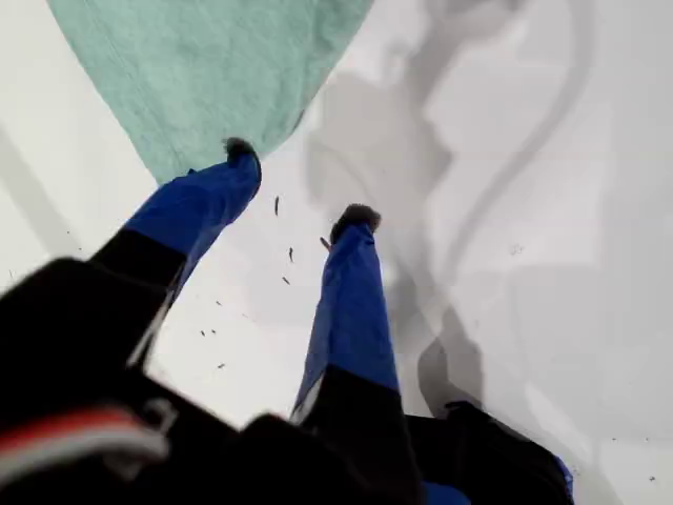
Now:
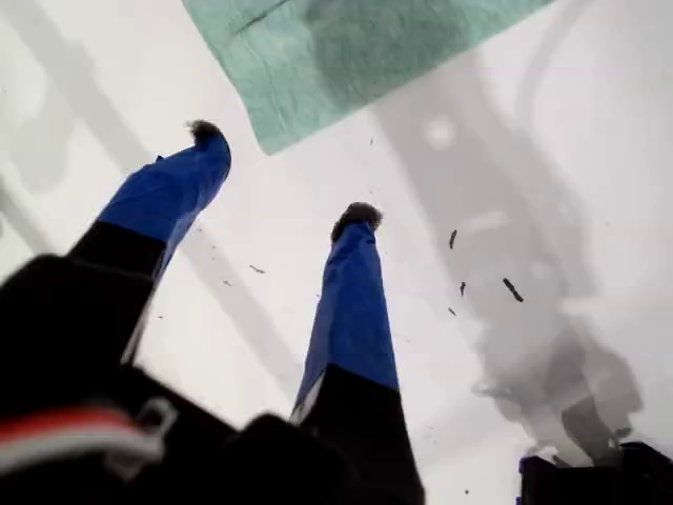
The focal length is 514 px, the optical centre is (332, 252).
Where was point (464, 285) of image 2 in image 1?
[291, 251]
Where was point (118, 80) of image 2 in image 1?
out of view
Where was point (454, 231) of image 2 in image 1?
[277, 198]
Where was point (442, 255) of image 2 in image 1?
[270, 219]
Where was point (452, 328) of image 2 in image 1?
[289, 294]
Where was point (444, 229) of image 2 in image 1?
[269, 193]
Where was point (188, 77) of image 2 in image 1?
[49, 76]
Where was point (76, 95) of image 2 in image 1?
out of view
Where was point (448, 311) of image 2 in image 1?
[283, 277]
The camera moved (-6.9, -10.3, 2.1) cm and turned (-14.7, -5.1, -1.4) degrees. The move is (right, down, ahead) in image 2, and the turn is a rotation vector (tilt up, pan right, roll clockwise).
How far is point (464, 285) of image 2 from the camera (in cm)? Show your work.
Match in image 1: (291, 251)
Lens distortion: small
Corrected for the turn = (291, 251) rotated by (14.7, 5.1, 1.4) degrees = (338, 116)
Shift in y = 116 - 285 = -169 px
Pixels from centre = 116 - 252 = -136 px
Depth = (focal length * move down - pixels from centre * move ahead) / shift = (514 * (-10.3) - (-136) * 2.1) / (-169) = (-5294.2 - (-285.6)) / (-169) = -5008.6 / (-169) = 29.6 cm
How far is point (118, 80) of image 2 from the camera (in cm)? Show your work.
Match in image 1: out of view, so can't triangulate
Estimated depth: about 30.7 cm
